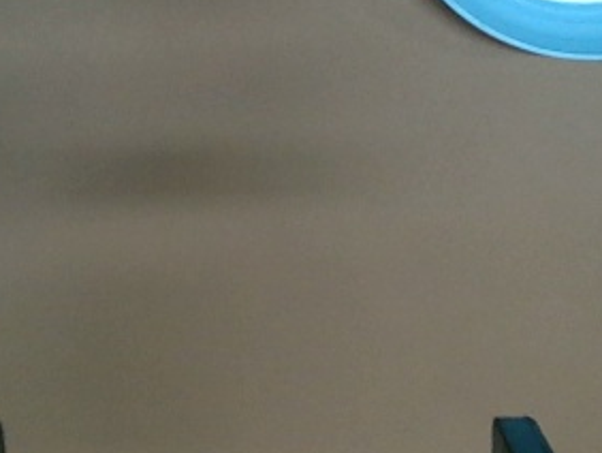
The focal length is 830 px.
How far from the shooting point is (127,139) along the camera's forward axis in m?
0.437

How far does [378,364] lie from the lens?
1.578 feet

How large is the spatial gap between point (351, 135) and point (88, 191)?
14.6cm

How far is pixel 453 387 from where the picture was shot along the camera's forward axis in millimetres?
483

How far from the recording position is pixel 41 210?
0.458 meters

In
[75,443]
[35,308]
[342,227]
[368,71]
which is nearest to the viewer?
[368,71]

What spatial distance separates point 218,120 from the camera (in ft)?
1.404

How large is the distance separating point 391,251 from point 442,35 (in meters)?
0.120

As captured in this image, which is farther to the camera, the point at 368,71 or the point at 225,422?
the point at 225,422

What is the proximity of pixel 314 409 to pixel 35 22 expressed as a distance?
0.878 feet

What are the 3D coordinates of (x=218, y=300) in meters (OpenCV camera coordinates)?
(-0.046, 0.040, 0.472)

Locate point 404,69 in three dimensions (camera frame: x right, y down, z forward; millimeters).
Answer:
(52, -79, 408)

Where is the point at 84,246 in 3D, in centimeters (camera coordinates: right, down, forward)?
(-12.1, 1.1, 46.6)

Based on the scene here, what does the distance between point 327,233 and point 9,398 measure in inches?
8.83

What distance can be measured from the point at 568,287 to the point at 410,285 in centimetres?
8.5

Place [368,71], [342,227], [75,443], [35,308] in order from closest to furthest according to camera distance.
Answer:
[368,71] → [342,227] → [35,308] → [75,443]

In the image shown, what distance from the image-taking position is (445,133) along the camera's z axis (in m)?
0.420

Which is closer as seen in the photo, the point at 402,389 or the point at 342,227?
the point at 342,227

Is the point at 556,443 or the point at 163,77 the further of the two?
the point at 556,443

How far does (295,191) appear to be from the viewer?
441 millimetres

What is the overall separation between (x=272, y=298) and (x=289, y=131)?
0.098 m

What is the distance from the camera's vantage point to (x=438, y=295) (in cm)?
46.0

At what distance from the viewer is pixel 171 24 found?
0.408 meters
